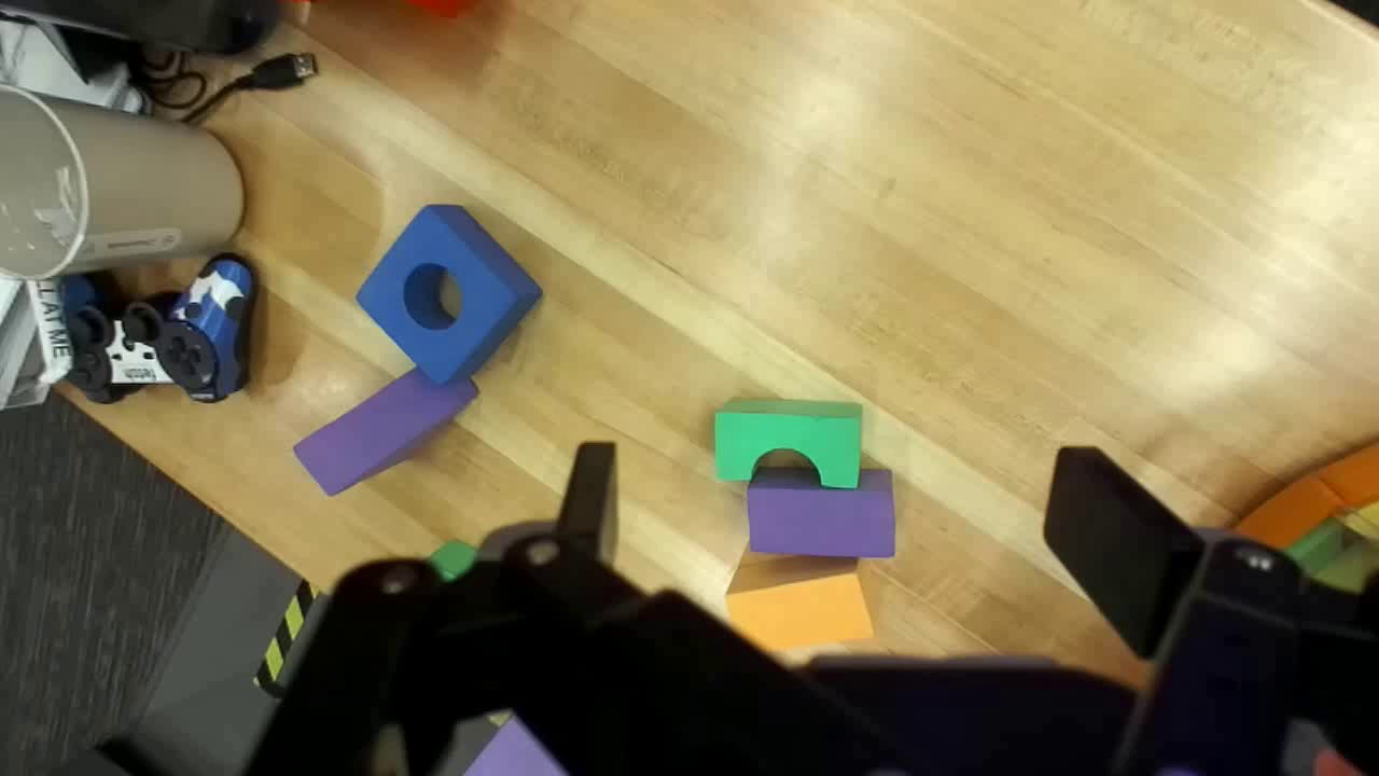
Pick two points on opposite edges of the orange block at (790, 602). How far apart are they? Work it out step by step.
Actual size ≈ 7.6 cm
Edges: (729, 611), (861, 592)
Size in the image = √((861 − 729)² + (611 − 592)²) = 133 px
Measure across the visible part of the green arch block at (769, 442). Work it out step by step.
Actual size ≈ 7.7 cm
Edges: (715, 440), (860, 446)
Size in the image = √((860 − 715)² + (446 − 440)²) = 145 px
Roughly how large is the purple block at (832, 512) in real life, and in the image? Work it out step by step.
Actual size ≈ 7.8 cm
Edges: (747, 511), (894, 514)
Size in the image = √((894 − 747)² + (514 − 511)²) = 147 px
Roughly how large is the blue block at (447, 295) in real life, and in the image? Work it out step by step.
Actual size ≈ 8.2 cm
Edges: (394, 242), (498, 346)
Size in the image = √((498 − 394)² + (346 − 242)²) = 147 px
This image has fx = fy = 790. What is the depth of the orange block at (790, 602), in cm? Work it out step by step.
Depth = focal length × actual size / size in the image = 790 × 7.6 / 133 = 45.1 cm
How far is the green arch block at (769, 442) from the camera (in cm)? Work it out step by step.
Depth = focal length × actual size / size in the image = 790 × 7.7 / 145 = 42.0 cm
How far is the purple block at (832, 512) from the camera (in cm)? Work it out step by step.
Depth = focal length × actual size / size in the image = 790 × 7.8 / 147 = 41.9 cm
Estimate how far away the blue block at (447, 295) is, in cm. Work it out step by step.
Depth = focal length × actual size / size in the image = 790 × 8.2 / 147 = 44.1 cm
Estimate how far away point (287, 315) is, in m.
0.529
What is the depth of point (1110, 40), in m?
0.377
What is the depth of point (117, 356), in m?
0.528
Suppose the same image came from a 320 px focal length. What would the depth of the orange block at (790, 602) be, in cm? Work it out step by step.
Depth = focal length × actual size / size in the image = 320 × 7.6 / 133 = 18.3 cm
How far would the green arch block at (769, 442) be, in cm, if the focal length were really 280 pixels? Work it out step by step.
Depth = focal length × actual size / size in the image = 280 × 7.7 / 145 = 14.9 cm
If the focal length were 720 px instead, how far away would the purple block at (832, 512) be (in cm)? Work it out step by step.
Depth = focal length × actual size / size in the image = 720 × 7.8 / 147 = 38.2 cm
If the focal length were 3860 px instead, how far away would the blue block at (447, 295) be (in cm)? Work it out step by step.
Depth = focal length × actual size / size in the image = 3860 × 8.2 / 147 = 215.3 cm
